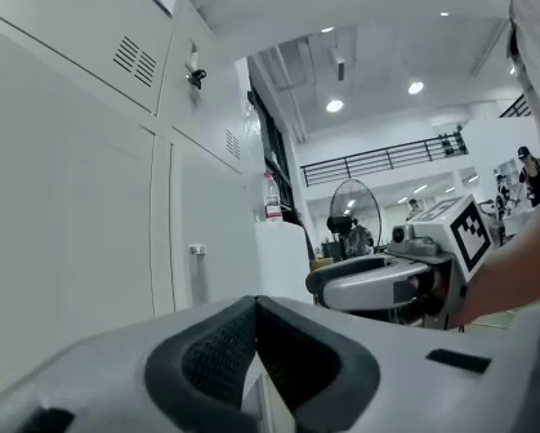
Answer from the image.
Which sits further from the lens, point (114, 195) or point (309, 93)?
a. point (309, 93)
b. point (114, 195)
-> a.
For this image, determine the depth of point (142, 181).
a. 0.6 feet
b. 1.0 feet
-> a.
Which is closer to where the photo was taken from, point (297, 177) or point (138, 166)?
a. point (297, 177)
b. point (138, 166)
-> b.
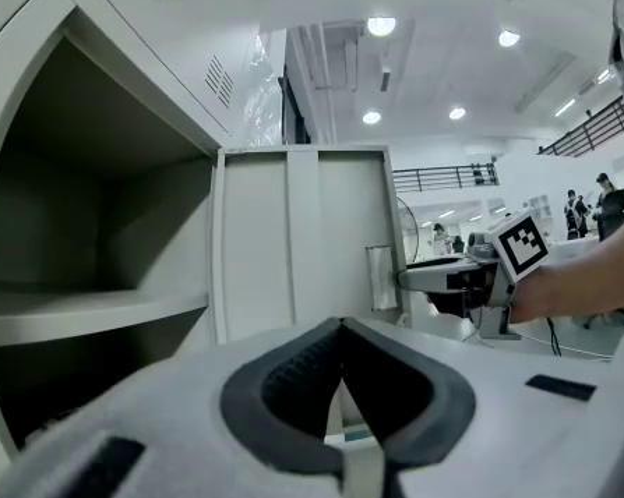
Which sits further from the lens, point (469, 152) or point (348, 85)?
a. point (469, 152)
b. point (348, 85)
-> a.
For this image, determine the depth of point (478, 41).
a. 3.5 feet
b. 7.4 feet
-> b.
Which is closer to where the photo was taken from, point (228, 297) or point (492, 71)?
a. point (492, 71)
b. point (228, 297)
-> b.
